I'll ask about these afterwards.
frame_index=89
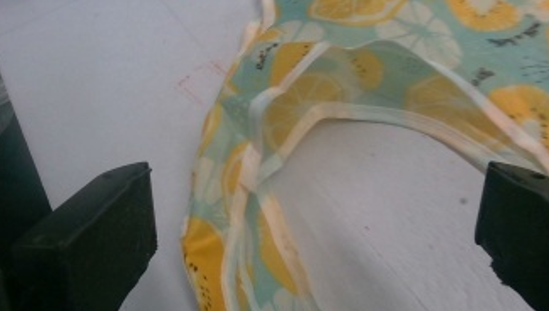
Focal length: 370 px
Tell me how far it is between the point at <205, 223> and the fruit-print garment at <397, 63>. 11.1 centimeters
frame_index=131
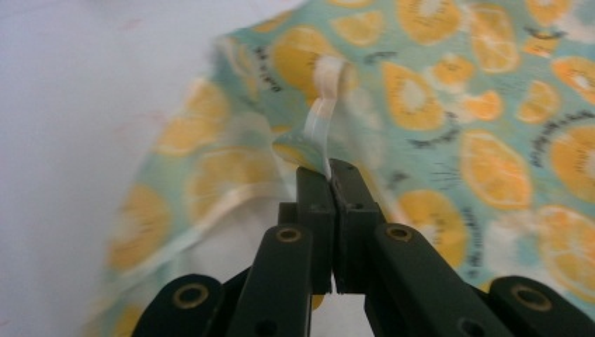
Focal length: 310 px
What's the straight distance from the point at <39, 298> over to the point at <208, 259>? 7.5 centimeters
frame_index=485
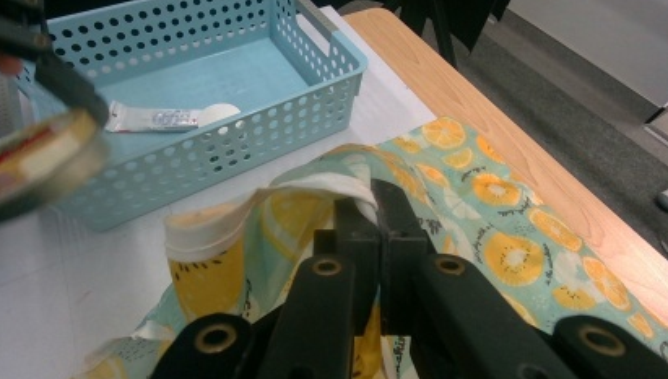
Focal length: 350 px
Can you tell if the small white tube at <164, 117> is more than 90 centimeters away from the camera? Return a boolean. false
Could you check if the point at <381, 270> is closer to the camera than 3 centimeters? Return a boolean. false
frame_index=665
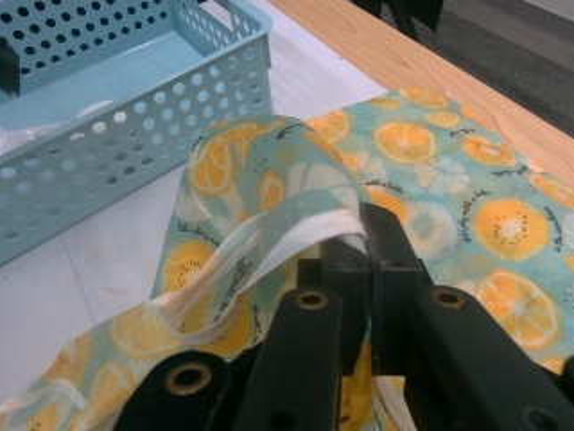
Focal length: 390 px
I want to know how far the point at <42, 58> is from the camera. 39.9 centimeters
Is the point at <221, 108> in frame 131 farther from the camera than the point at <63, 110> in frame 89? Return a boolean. false
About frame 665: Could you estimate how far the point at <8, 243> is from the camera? 28.9 centimeters
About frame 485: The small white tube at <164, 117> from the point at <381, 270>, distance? 35.6 centimeters
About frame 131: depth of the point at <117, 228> 15.1 centimeters
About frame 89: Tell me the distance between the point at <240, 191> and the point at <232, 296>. 3.9 centimeters
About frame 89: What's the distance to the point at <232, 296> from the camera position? 13.5 centimeters
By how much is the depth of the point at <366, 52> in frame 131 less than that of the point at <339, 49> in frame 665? 24.3 centimeters
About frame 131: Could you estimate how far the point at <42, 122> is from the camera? 17.0 centimeters
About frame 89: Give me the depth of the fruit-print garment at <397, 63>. 16.8 centimeters
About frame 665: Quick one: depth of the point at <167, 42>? 44.2 centimeters
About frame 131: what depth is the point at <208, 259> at 14.7 centimeters
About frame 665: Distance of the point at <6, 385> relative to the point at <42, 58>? 30.4 centimeters
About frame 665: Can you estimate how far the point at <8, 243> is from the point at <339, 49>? 35.7 centimeters
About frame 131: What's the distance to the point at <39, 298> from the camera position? 13.6 centimeters
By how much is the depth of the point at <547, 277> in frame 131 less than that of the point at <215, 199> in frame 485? 18.6 centimeters
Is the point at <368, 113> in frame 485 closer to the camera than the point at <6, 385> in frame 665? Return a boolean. false
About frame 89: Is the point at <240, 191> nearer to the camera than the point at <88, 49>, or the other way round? the point at <240, 191>
